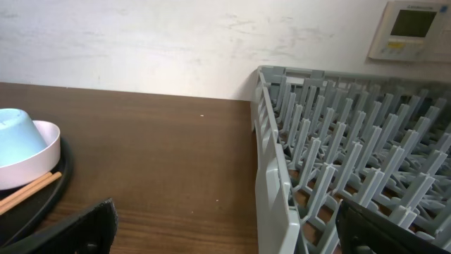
<question>To grab the round black tray @ (21, 219), do I steer left or right?
A) left B) right</question>
<answer>A</answer>
<question>Given the gripper's current pointing direction, how far ahead of the fingertips is the round black tray @ (21, 219)?
A) 84.1 cm B) 23.9 cm C) 12.8 cm D) 44.9 cm</question>
<answer>C</answer>
<question>The round black tray @ (21, 219): how far above or below the gripper axis, as the wrist camera sees it?
A) 14.4 cm up B) 14.4 cm down</question>
<answer>B</answer>
